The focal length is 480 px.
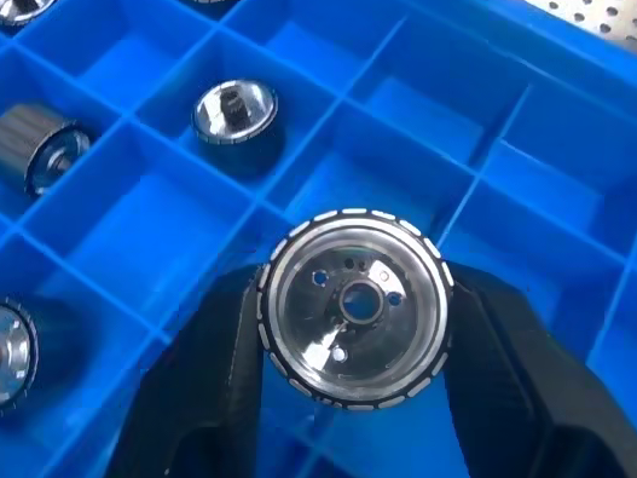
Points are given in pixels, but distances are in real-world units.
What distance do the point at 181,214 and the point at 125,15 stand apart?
0.097 meters

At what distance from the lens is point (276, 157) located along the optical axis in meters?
0.189

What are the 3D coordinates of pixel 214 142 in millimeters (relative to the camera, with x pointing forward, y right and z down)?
(173, -38, -36)

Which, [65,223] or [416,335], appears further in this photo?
[65,223]

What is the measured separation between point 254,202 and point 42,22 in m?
0.115

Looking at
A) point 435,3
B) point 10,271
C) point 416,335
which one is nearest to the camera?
point 416,335

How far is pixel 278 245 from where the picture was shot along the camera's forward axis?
98mm

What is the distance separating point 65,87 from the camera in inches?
6.62

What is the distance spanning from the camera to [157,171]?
0.179m

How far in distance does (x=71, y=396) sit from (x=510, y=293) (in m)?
0.140

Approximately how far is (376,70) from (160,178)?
0.320 feet

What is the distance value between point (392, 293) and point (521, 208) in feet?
0.297

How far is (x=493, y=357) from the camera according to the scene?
7.4 centimetres

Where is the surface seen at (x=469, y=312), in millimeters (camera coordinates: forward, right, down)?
(86, 27, 13)

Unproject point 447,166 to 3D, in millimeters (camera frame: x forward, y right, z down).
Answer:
(167, 45, -25)

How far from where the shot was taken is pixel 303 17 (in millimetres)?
215

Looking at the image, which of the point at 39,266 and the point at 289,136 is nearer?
the point at 39,266

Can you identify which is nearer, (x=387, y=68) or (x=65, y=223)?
(x=65, y=223)

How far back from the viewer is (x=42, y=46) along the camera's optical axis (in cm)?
18.1

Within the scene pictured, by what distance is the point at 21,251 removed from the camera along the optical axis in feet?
0.491

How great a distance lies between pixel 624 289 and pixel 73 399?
0.186 metres

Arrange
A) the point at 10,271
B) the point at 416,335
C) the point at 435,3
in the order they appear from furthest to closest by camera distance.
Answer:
the point at 435,3 → the point at 10,271 → the point at 416,335

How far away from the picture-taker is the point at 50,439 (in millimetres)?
146
